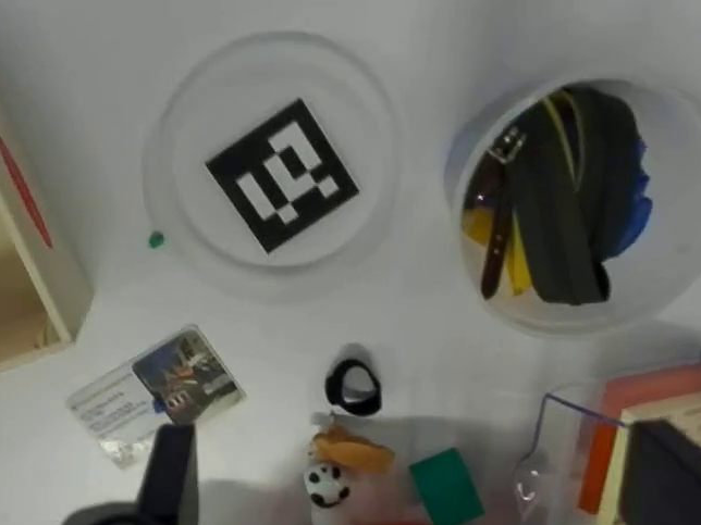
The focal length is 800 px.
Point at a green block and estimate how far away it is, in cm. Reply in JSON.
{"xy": [447, 489], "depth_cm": 43.7}
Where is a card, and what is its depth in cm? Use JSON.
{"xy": [162, 392], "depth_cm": 43.8}
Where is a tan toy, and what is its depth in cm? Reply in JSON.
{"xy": [351, 449], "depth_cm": 44.0}
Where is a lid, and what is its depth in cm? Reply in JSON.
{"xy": [173, 154], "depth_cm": 38.3}
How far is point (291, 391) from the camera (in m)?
0.440
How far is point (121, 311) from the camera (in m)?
0.417
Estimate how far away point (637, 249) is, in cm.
36.1
